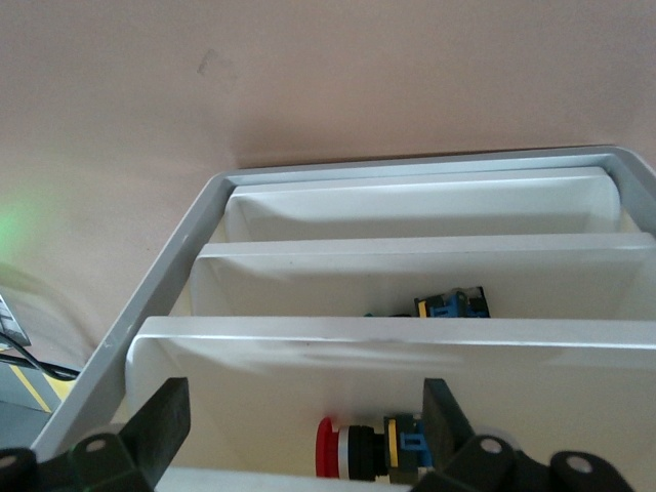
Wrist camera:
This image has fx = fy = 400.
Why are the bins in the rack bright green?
The bins are actually white, not green.
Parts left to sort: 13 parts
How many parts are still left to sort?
There are 13 parts left to sort.
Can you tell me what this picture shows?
A grey-framed rack of white bins stands against a pale wall, with small electrical-looking parts in two of the bins and black gripper fingers at the bottom edge.
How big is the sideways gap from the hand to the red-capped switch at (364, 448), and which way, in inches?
right: 1.1 inches
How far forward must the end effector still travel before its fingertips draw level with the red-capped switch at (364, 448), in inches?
around 1.6 inches
